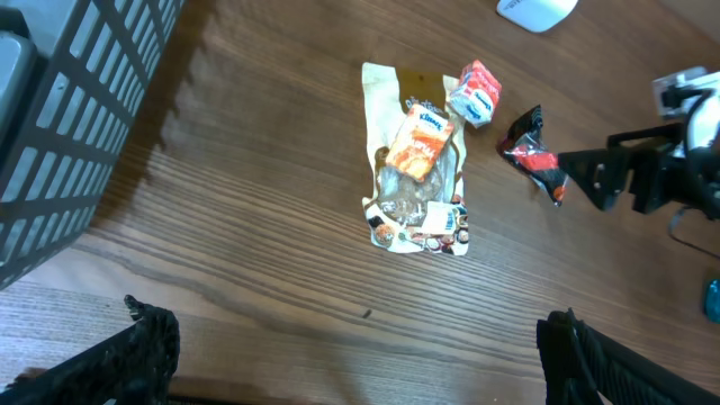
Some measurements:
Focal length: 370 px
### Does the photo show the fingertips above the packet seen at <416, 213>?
No

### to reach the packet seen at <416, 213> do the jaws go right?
Yes

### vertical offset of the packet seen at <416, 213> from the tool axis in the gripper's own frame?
Down: 12.9 cm

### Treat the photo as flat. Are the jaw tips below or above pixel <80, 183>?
Below

